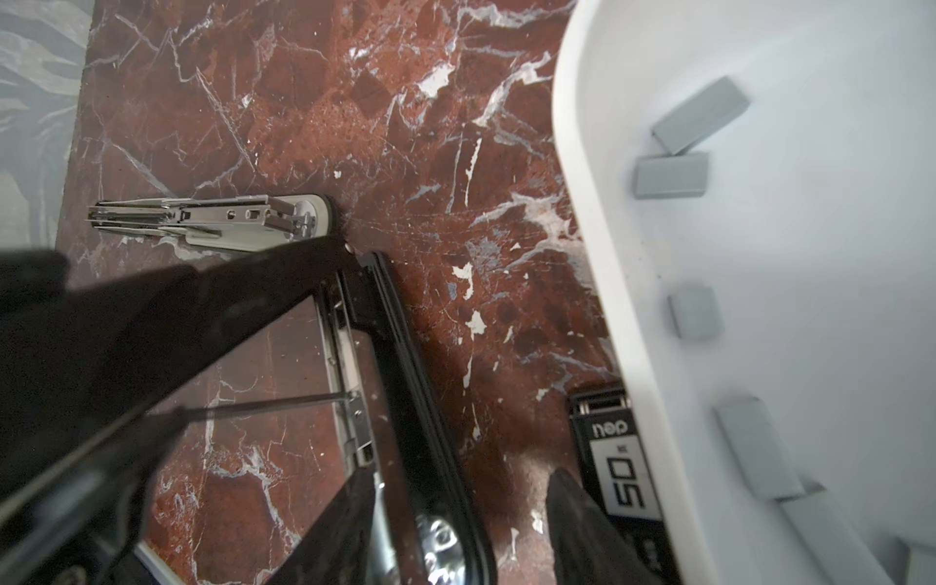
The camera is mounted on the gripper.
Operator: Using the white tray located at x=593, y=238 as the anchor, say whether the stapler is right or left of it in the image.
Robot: left
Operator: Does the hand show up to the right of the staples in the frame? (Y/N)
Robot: N
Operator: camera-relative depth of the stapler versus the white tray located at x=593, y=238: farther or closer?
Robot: farther
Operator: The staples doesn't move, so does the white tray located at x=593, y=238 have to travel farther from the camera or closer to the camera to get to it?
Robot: farther
